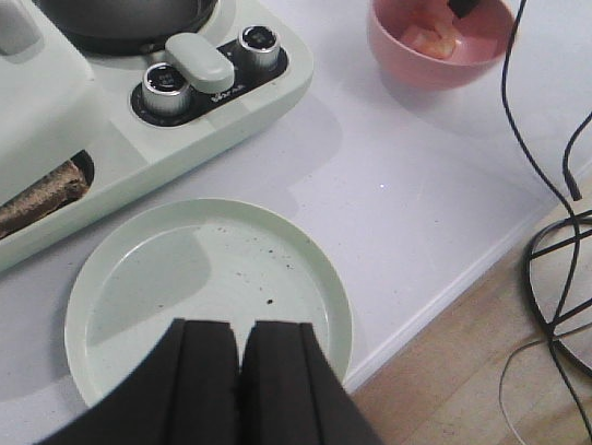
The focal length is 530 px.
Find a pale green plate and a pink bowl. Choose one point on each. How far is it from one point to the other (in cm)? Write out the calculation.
Pale green plate: at (212, 259), depth ≈ 38.7 cm
Pink bowl: at (484, 27), depth ≈ 51.1 cm
Difference across the image ≈ 32.9 cm
Depth difference = 51.1 - 38.7 = 12.4 cm
Distance = sqrt(difference across the image^2 + depth difference^2) = sqrt(32.9^2 + 12.4^2) = 35.2 cm
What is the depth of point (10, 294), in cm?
36.1
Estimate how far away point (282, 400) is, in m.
0.086
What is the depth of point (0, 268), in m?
0.335
